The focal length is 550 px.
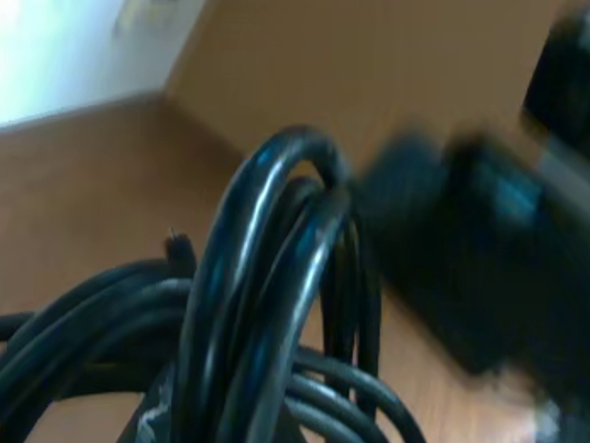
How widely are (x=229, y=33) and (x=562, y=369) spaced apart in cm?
88.7

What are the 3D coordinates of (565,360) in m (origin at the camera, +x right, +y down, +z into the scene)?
(0.078, 0.040, 0.172)

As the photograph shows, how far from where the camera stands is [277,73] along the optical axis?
0.948m

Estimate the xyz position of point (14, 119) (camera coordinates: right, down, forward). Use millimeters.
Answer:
(-365, -132, 671)

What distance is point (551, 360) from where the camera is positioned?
0.176 m

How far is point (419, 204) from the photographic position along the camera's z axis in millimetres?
185

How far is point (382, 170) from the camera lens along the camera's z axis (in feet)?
0.581

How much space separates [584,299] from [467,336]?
4.3cm

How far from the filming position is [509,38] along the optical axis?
81.4 centimetres

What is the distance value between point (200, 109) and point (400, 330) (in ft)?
1.728

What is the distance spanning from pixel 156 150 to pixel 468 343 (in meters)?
0.709

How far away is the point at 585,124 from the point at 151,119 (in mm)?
816

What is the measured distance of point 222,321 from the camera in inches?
2.73

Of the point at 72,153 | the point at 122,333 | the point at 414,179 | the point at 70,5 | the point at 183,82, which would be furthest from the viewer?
the point at 183,82

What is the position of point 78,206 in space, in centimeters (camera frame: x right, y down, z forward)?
(-26.0, -1.8, 63.4)

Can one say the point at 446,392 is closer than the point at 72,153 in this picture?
No

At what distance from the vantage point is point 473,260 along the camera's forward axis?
0.186 metres

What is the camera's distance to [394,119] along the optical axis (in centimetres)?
90.4

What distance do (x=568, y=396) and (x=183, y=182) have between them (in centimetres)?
68.8

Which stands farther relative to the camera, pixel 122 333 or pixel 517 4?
pixel 517 4

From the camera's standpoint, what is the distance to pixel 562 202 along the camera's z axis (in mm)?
168

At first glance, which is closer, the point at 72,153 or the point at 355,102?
the point at 72,153

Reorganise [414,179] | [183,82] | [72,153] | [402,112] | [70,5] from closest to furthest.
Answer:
[414,179] < [70,5] < [72,153] < [402,112] < [183,82]
